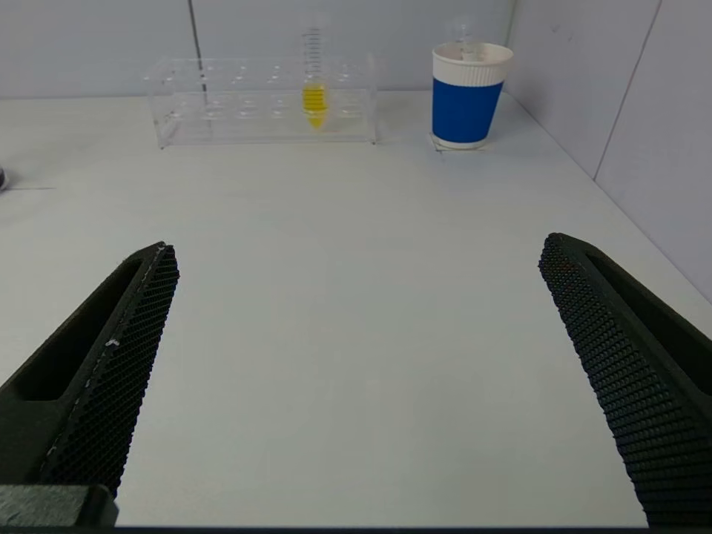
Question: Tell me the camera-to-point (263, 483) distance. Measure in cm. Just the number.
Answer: 22.1

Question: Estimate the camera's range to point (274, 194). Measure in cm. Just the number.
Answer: 43.3

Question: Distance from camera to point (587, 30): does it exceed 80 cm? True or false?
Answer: false

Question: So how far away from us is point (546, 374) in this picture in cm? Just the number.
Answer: 27.9

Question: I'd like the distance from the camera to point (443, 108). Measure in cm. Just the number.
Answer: 49.6

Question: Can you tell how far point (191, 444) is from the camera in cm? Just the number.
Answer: 23.5

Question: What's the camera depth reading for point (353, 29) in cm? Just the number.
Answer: 62.2

